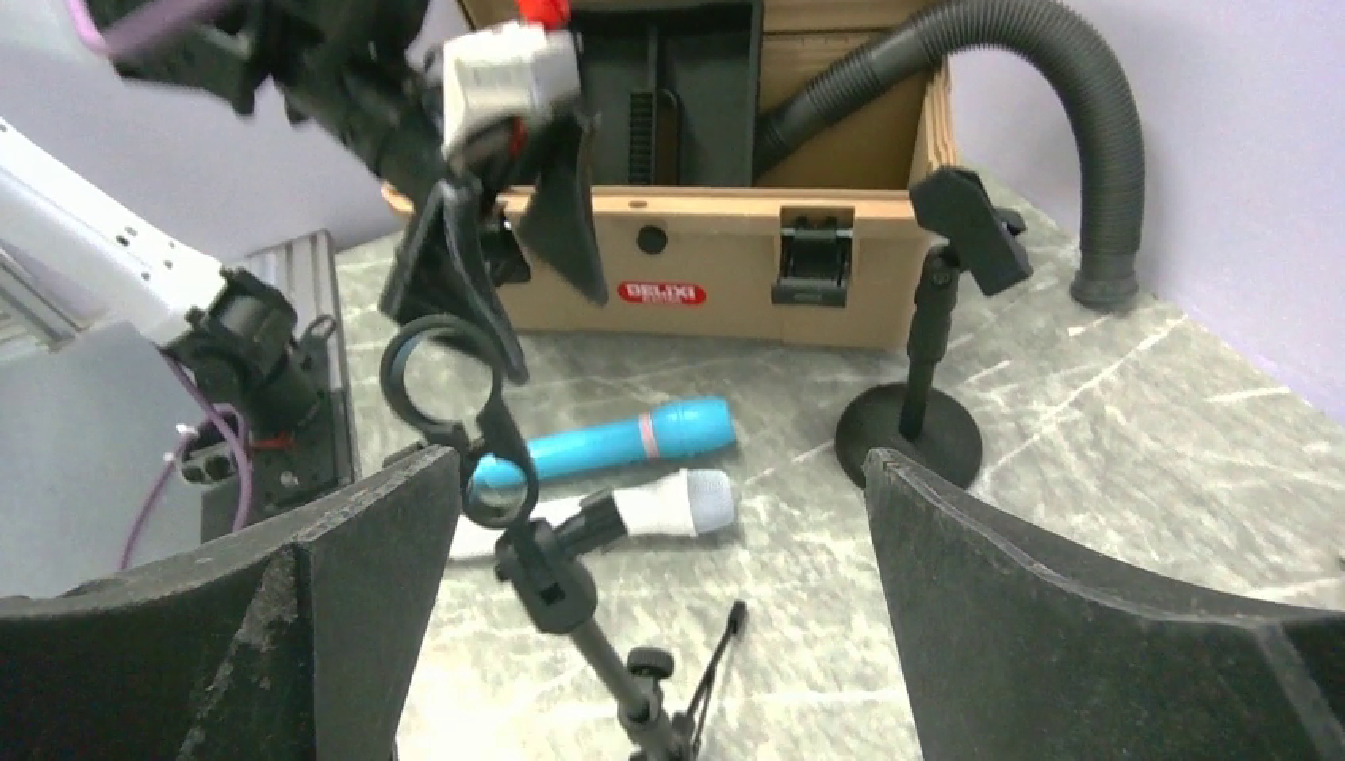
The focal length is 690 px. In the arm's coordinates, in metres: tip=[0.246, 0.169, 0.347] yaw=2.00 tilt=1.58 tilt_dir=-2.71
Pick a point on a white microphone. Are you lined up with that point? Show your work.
White microphone: at (679, 506)
Spot straight below the gripper: below the image
Gap right in the image ≈ -0.029 m
Gap up in the image ≈ 0.164 m
Image right, in the arm's axes = (cos(yaw), sin(yaw)) = (cos(2.00), sin(2.00)) = (-0.416, 0.909)
Image up, in the arm's axes = (-sin(yaw), cos(yaw)) = (-0.909, -0.416)
Move = gap right × image right + gap up × image up = -0.029 × (-0.416, 0.909) + 0.164 × (-0.909, -0.416) = (-0.137, -0.095) m
Target = tip + move = (0.246, 0.169) + (-0.137, -0.095) = (0.109, 0.074) m
Length of the move = √((-0.137)² + (-0.095)²) = 0.167 m
Lined up (within 0.02 m)? 0.167 ≥ 0.02, so no
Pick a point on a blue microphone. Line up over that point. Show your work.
Blue microphone: at (684, 428)
Spot straight below the gripper: below the image
Gap right in the image ≈ -0.027 m
Gap up in the image ≈ 0.234 m
Image right, in the arm's axes = (cos(yaw), sin(yaw)) = (cos(2.00), sin(2.00)) = (-0.416, 0.909)
Image up, in the arm's axes = (-sin(yaw), cos(yaw)) = (-0.909, -0.416)
Move = gap right × image right + gap up × image up = -0.027 × (-0.416, 0.909) + 0.234 × (-0.909, -0.416) = (-0.201, -0.122) m
Target = tip + move = (0.246, 0.169) + (-0.201, -0.122) = (0.045, 0.047) m
Length of the move = √((-0.201)² + (-0.122)²) = 0.235 m
Lined up already (within 0.02 m)? 0.235 ≥ 0.02, so no
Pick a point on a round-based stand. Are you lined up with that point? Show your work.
Round-based stand: at (946, 447)
Spot straight below the gripper: below the image
Gap right in the image ≈ 0.170 m
Gap up in the image ≈ 0.216 m
Image right, in the arm's axes = (cos(yaw), sin(yaw)) = (cos(2.00), sin(2.00)) = (-0.416, 0.909)
Image up, in the arm's axes = (-sin(yaw), cos(yaw)) = (-0.909, -0.416)
Move = gap right × image right + gap up × image up = 0.170 × (-0.416, 0.909) + 0.216 × (-0.909, -0.416) = (-0.267, 0.065) m
Target = tip + move = (0.246, 0.169) + (-0.267, 0.065) = (-0.021, 0.234) m
Length of the move = √((-0.267)² + 0.065²) = 0.275 m
Lined up (within 0.02 m)? 0.275 ≥ 0.02, so no
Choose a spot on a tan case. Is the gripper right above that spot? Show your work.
Tan case: at (689, 292)
Spot straight below the gripper: below the image
Gap right in the image ≈ -0.020 m
Gap up in the image ≈ 0.352 m
Image right, in the arm's axes = (cos(yaw), sin(yaw)) = (cos(2.00), sin(2.00)) = (-0.416, 0.909)
Image up, in the arm's axes = (-sin(yaw), cos(yaw)) = (-0.909, -0.416)
Move = gap right × image right + gap up × image up = -0.020 × (-0.416, 0.909) + 0.352 × (-0.909, -0.416) = (-0.312, -0.165) m
Target = tip + move = (0.246, 0.169) + (-0.312, -0.165) = (-0.066, 0.004) m
Length of the move = √((-0.312)² + (-0.165)²) = 0.353 m
Lined up (within 0.02 m)? 0.353 ≥ 0.02, so no
